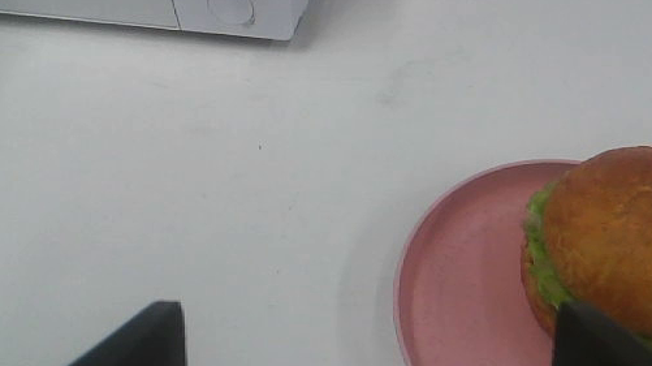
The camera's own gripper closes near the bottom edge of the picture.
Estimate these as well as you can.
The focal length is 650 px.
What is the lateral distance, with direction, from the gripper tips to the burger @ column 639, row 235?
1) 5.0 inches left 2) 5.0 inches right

2

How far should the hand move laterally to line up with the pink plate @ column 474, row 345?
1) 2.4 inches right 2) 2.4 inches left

1

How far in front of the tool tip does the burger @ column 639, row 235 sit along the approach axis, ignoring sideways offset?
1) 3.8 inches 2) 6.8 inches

2

